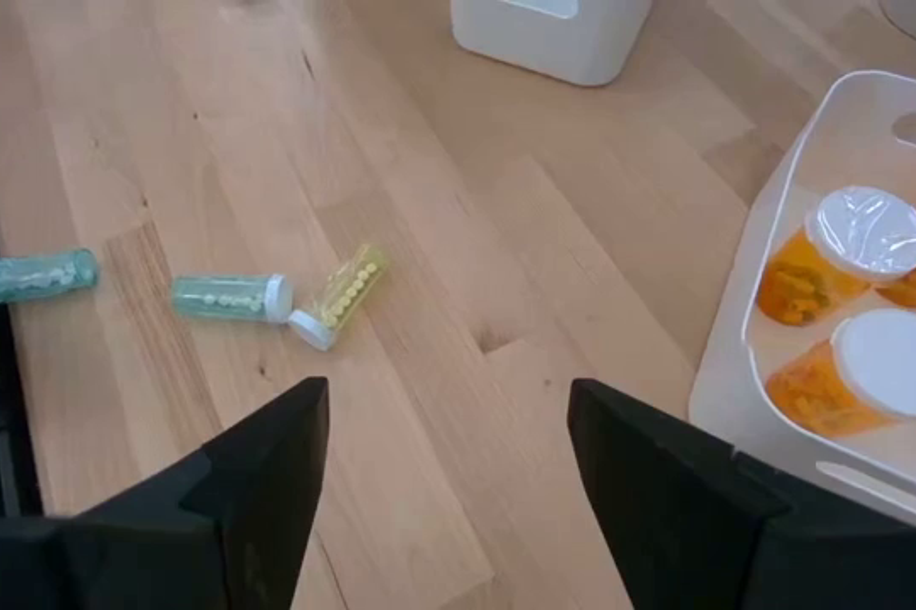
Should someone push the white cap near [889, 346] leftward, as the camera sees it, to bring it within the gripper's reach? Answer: yes
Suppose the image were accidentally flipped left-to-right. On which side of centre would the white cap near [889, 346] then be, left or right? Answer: left
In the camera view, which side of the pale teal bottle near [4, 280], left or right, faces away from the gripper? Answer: left
